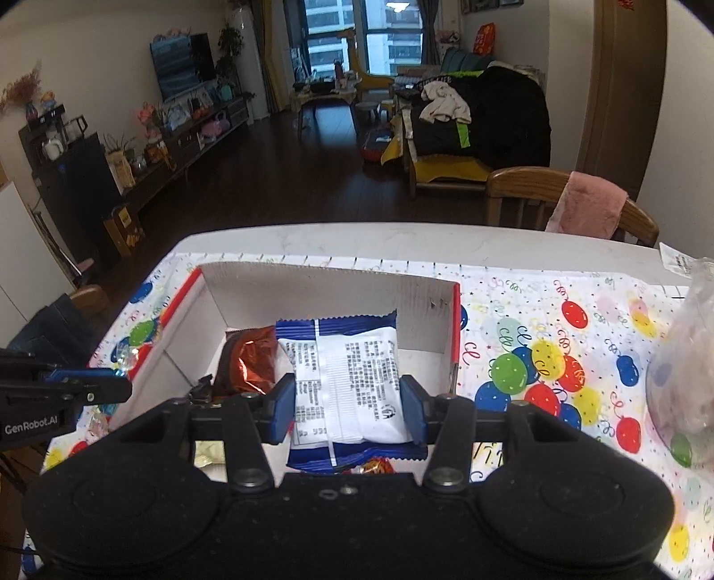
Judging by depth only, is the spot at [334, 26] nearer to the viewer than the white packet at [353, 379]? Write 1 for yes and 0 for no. 0
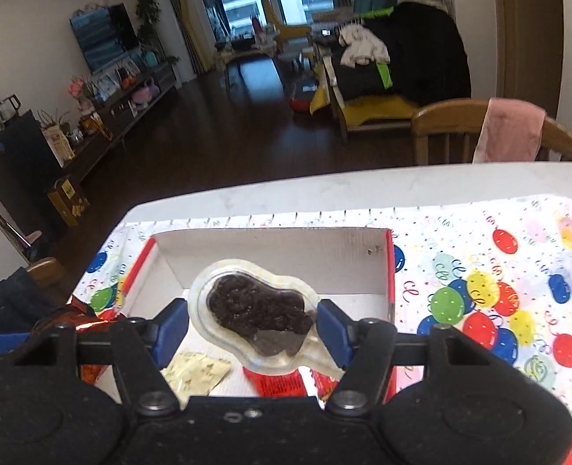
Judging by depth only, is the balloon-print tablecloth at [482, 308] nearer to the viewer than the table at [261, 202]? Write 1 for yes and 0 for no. 1
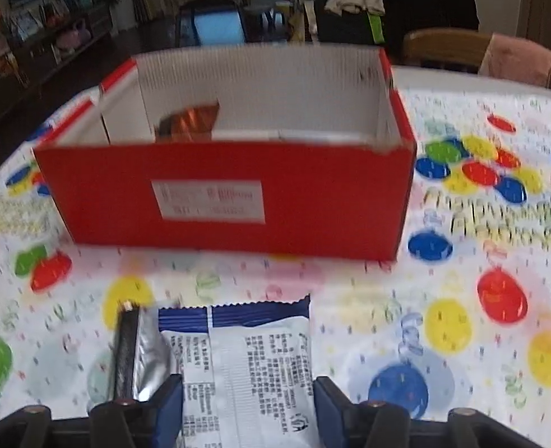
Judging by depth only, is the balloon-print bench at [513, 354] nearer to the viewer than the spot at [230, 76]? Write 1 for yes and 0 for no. 1
